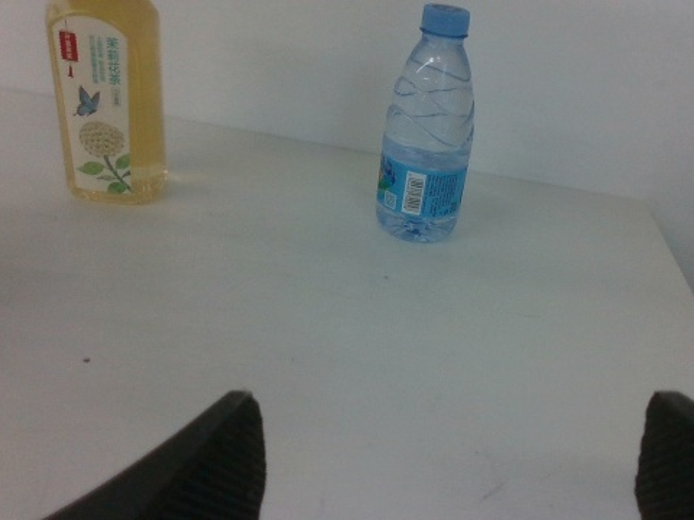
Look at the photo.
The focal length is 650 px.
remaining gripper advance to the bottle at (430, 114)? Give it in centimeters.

35.2 cm

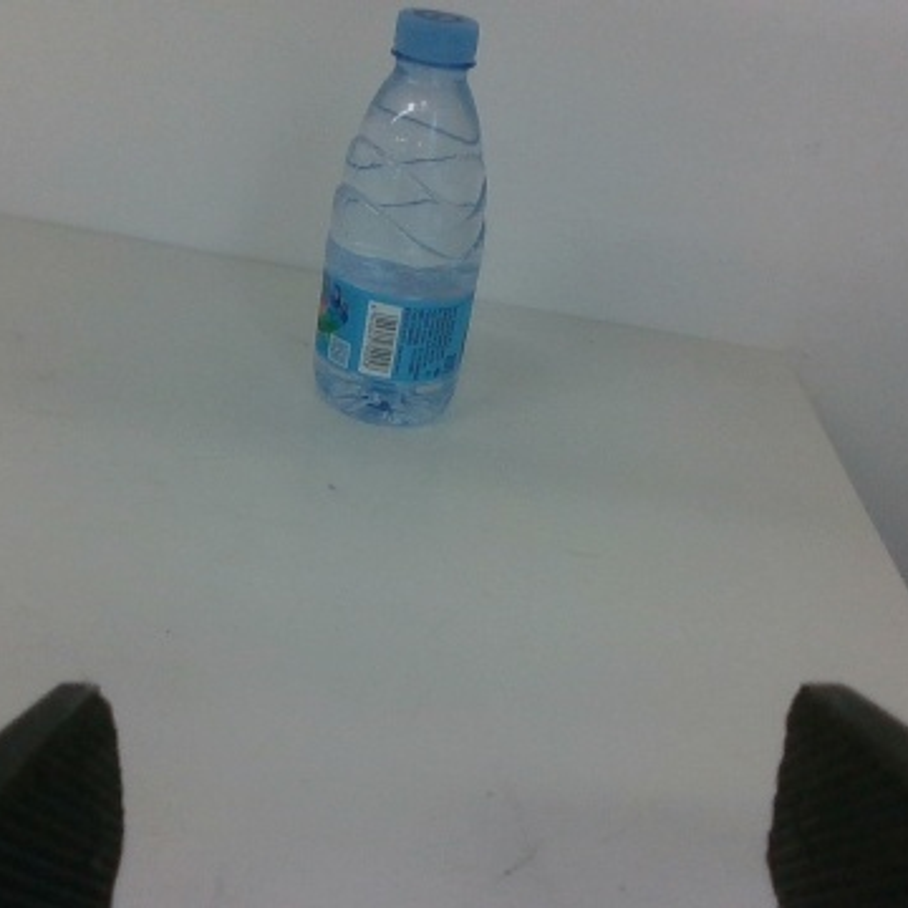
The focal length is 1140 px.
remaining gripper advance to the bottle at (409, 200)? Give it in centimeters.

35.2 cm

